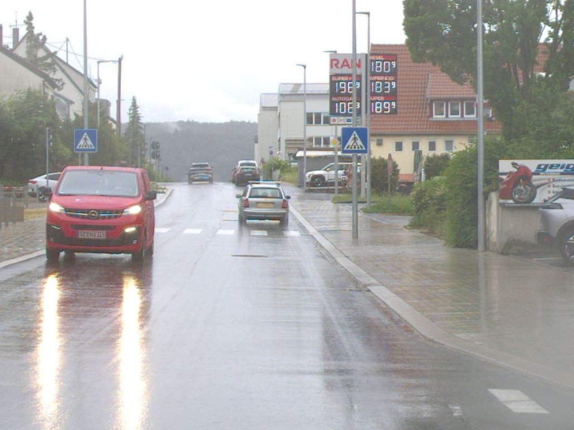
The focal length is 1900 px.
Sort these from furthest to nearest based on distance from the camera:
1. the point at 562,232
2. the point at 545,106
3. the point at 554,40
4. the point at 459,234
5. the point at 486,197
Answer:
the point at 554,40, the point at 459,234, the point at 545,106, the point at 486,197, the point at 562,232

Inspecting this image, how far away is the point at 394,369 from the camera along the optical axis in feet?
173

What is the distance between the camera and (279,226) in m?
65.9

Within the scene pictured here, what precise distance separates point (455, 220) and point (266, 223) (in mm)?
12969

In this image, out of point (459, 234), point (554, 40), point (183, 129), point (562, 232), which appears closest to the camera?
point (562, 232)

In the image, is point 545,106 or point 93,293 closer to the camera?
point 93,293

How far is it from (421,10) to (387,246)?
6931mm

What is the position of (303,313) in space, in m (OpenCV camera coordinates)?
(0.46, 2.72, 53.04)

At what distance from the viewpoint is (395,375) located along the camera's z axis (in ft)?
174

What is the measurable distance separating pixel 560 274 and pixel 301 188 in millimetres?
13530

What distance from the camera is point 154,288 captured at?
36.8 m

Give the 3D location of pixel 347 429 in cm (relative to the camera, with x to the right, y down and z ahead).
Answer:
(168, 593, 5281)

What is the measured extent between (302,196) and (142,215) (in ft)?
95.7

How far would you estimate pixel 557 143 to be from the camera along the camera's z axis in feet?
155

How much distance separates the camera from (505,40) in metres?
52.8

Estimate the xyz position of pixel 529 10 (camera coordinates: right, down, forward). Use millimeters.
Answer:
(6772, -5686, 52985)

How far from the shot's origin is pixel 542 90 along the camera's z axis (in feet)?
178

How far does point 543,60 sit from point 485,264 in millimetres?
12172

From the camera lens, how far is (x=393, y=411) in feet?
173

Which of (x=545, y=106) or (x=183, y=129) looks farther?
(x=183, y=129)

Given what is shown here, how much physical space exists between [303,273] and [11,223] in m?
13.8

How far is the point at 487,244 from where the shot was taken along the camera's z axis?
44239 mm

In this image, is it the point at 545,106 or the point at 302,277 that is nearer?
the point at 545,106
